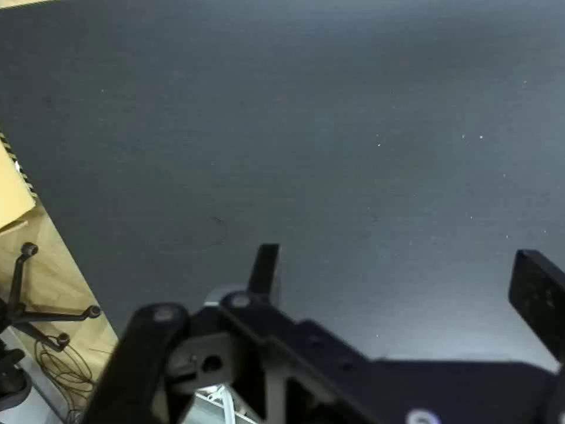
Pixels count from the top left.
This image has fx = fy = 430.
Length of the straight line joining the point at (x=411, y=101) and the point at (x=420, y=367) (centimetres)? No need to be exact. About 46 centimetres
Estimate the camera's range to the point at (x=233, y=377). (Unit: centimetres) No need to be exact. About 12 centimetres
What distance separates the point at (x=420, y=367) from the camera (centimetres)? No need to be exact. About 9 centimetres
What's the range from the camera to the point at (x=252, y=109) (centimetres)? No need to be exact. About 56 centimetres
